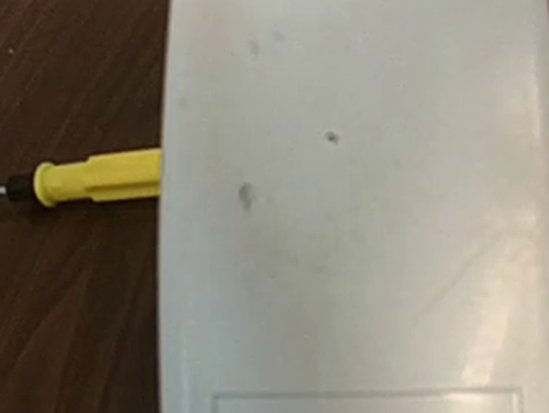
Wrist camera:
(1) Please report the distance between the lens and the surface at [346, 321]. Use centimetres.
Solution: 7.6 centimetres
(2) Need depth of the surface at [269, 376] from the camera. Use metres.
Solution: 0.077 metres
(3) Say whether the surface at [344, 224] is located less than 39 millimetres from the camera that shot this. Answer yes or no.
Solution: no
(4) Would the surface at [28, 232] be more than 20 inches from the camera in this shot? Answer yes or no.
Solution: no
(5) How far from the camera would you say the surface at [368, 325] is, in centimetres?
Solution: 7.6 centimetres
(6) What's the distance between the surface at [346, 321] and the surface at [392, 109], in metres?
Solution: 0.026 metres
